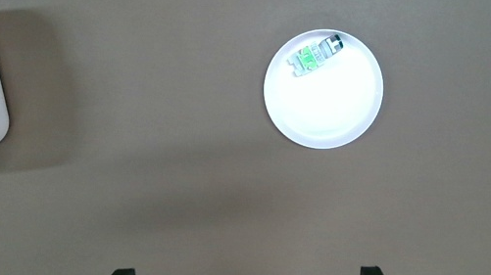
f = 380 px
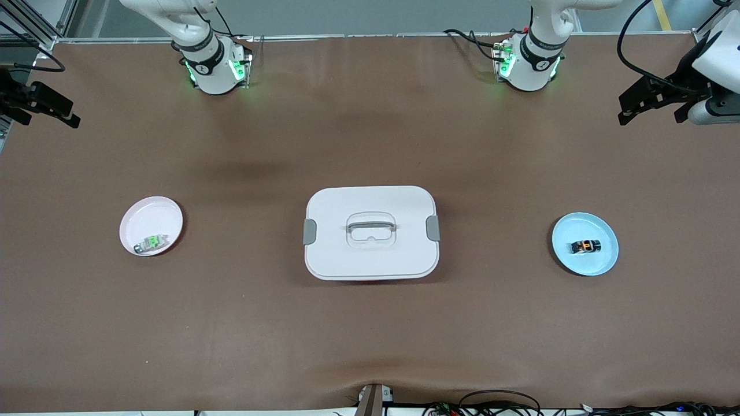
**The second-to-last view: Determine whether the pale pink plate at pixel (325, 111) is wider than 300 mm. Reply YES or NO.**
NO

